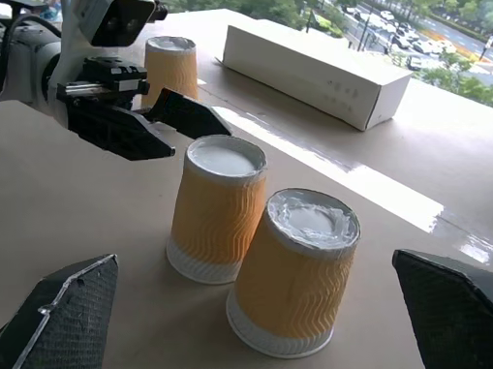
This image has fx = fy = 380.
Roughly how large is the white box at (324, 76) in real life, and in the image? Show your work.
Actual span ≈ 27.9 cm
Edges: (226, 36), (398, 106)
Span in pixels = √((398 − 226)² + (106 − 36)²) = 186 px
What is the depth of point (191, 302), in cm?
25.9
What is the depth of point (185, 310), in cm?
25.4
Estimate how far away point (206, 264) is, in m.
0.269
